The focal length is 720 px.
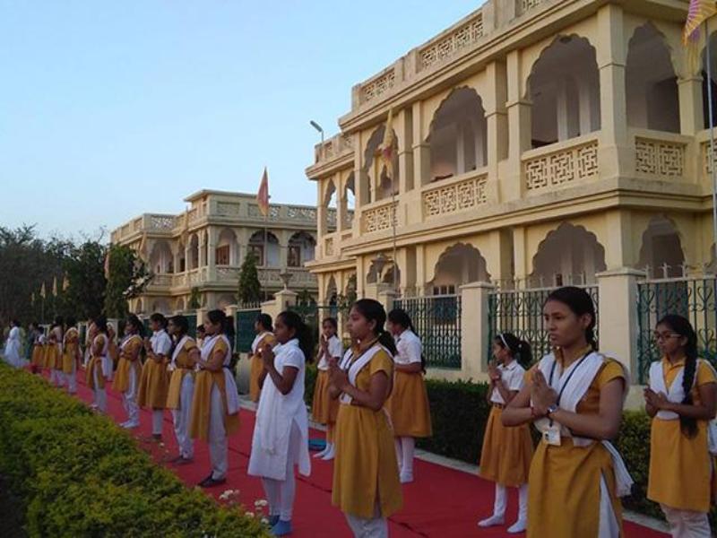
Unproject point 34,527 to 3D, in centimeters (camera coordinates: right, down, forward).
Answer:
(-203, 162, 451)

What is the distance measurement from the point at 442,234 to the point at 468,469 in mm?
7197

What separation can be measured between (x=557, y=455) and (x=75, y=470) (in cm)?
326

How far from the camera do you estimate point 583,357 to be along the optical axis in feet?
10.7

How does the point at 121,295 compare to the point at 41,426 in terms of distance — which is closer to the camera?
the point at 41,426

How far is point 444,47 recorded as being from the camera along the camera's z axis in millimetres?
15211

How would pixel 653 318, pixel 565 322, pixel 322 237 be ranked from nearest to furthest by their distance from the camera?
pixel 565 322, pixel 653 318, pixel 322 237

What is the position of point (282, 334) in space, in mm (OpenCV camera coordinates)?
(-623, 535, 5926)

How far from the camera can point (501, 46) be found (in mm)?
13234

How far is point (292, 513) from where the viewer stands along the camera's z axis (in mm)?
6391

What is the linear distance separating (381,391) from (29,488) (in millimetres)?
2882

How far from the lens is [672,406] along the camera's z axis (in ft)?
15.7

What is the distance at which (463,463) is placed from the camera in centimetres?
869

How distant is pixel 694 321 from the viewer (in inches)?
314

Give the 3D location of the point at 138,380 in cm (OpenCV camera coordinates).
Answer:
(-365, 185, 1195)

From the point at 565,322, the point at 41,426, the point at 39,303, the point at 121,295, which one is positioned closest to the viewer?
the point at 565,322

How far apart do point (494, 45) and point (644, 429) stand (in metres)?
8.88

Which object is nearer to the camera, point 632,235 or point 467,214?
point 632,235

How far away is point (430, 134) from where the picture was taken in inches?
698

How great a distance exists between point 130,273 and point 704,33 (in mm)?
24109

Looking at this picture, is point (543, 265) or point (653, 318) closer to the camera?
point (653, 318)

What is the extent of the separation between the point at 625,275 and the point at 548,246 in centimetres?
781

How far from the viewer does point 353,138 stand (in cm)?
2133
